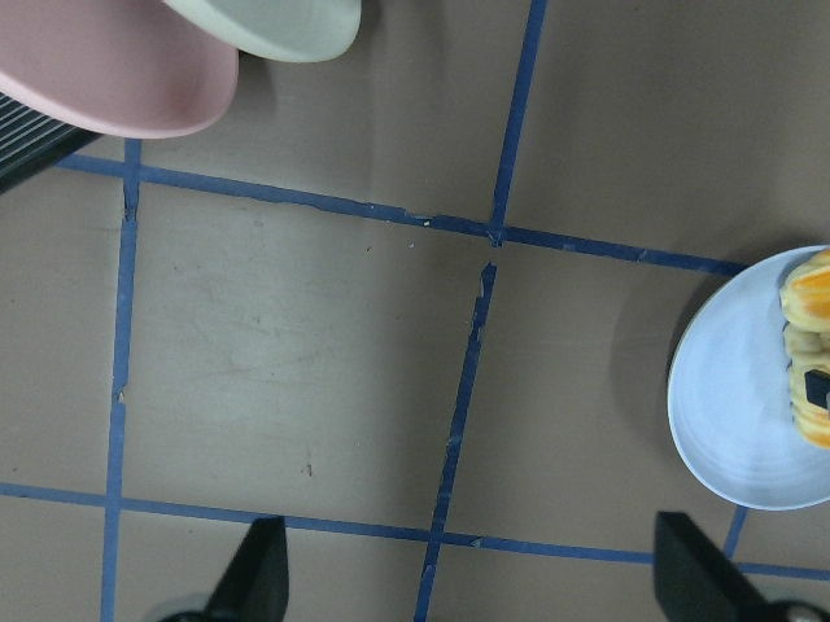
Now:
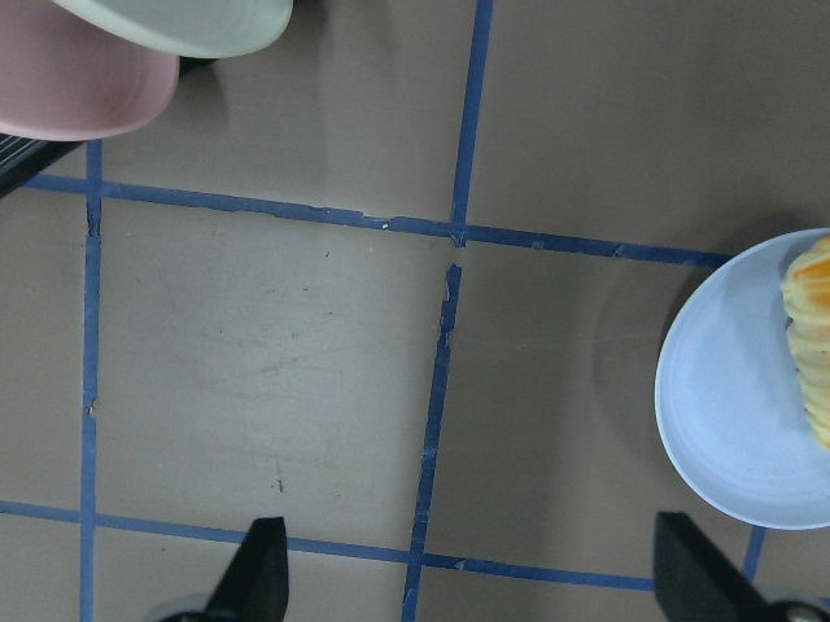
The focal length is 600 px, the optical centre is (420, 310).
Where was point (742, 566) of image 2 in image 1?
[725, 541]
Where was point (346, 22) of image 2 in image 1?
[401, 22]
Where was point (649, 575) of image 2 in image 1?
[645, 550]
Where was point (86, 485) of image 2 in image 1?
[111, 469]
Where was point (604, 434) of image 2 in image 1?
[616, 424]
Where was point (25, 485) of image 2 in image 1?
[47, 469]
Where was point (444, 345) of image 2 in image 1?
[475, 339]
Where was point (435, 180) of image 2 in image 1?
[477, 182]
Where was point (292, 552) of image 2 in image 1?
[317, 532]
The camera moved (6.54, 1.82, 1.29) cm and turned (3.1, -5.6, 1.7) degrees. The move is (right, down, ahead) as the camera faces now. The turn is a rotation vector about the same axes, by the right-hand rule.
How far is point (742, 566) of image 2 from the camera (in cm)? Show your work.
Same point in image 1: (725, 541)
Lens distortion: small
Corrected for the turn = (725, 541) rotated by (-3.1, 5.6, -1.7) degrees = (819, 583)
Parallax in x = 819 - 742 = 77 px
Pixels from centre = 819 - 420 = 399 px
Depth = (focal length * move right - pixels from centre * move ahead) / parallax = (600 * 6.54 - 399 * 1.29) / 77 = (3924 - 514.71) / 77 = 3409.29 / 77 = 44.3 cm
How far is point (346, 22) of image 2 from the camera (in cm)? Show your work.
Same point in image 1: (401, 22)
Lens distortion: small
Corrected for the turn = (401, 22) rotated by (-3.1, 5.6, -1.7) degrees = (452, 61)
Parallax in x = 452 - 346 = 106 px
Pixels from centre = 452 - 420 = 32 px
Depth = (focal length * move right - pixels from centre * move ahead) / parallax = (600 * 6.54 - 32 * 1.29) / 106 = (3924 - 41.28) / 106 = 3882.72 / 106 = 36.6 cm
